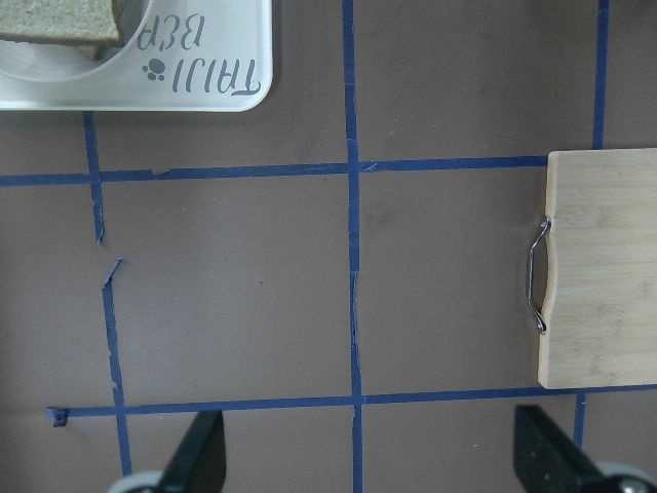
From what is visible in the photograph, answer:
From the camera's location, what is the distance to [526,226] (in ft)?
1.54

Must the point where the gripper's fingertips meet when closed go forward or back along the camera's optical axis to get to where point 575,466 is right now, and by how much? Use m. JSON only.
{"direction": "back", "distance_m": 0.050}

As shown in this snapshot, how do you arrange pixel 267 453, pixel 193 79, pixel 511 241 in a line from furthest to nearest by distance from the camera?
pixel 267 453
pixel 511 241
pixel 193 79

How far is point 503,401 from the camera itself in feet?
1.64

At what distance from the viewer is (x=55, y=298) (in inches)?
18.16

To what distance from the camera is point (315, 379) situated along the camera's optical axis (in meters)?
0.49

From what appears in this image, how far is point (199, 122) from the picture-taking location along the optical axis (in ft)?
1.46

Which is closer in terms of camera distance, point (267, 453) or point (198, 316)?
point (198, 316)

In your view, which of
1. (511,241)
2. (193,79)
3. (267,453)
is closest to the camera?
(193,79)

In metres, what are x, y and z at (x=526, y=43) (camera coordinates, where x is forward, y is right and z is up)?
(0.443, 0.182, 0.189)

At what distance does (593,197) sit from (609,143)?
58 mm

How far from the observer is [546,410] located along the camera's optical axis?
50.4cm

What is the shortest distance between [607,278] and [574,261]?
38mm

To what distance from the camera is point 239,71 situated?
0.44 meters

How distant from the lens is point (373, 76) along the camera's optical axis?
444 millimetres

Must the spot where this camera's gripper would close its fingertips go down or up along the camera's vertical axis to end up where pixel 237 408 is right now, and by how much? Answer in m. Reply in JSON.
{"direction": "down", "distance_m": 0.109}

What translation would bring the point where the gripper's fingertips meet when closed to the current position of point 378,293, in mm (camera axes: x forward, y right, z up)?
(318, 36, 11)

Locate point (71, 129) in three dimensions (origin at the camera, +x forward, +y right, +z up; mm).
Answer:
(441, -240, 108)

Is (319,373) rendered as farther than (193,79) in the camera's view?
Yes

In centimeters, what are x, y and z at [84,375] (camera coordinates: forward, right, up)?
(47.8, -24.7, -12.9)

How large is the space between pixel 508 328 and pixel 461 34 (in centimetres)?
28.9

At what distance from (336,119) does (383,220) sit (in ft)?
0.35

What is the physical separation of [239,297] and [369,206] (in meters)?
0.15

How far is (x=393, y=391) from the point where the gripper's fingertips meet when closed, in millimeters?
353

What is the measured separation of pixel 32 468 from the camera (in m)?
0.50

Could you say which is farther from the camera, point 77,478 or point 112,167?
point 77,478

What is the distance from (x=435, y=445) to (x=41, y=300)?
425mm
